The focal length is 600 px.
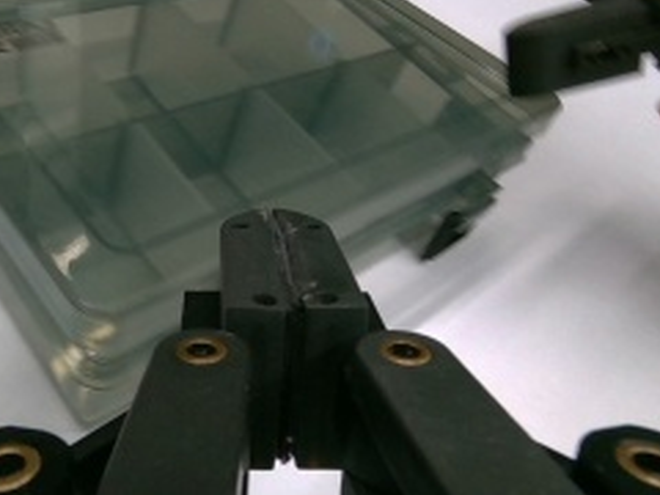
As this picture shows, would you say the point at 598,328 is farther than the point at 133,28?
Yes

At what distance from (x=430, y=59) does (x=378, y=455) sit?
0.217m

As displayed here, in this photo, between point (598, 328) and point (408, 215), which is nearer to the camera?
point (408, 215)

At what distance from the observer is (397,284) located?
0.230 m

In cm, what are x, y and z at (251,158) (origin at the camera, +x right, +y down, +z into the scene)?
(-2.8, -3.1, 20.9)

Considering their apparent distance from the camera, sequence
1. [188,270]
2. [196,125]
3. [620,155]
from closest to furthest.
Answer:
[188,270]
[196,125]
[620,155]

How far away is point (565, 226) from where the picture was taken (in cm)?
29.7

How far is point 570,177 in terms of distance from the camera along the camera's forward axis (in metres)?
0.329

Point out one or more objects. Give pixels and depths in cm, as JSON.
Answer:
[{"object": "lid", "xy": [199, 108], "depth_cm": 18.6}]

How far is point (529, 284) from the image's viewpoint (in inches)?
10.26

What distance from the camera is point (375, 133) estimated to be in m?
0.234

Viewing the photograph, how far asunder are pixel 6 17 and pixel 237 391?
176 millimetres

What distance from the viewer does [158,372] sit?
6.8 centimetres

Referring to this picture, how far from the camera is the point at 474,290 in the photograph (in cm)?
24.5

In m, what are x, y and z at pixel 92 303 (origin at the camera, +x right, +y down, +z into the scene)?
(-0.051, 0.012, 0.123)

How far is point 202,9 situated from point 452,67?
10.7 cm

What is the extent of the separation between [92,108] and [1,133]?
0.027 m

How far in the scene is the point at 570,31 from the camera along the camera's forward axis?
20.5 centimetres
